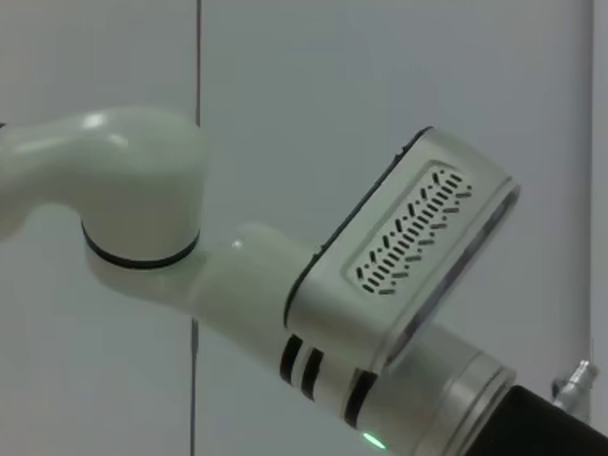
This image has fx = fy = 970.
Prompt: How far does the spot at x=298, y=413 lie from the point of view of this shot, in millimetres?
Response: 878 millimetres

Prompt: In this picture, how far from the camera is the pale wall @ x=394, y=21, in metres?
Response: 0.893 metres

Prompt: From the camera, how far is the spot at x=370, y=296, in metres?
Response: 0.404 metres

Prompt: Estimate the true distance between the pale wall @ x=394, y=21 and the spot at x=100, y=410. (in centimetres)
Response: 43.6 centimetres

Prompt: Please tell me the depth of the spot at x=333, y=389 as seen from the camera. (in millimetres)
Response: 445 millimetres

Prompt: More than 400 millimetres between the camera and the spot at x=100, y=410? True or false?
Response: True

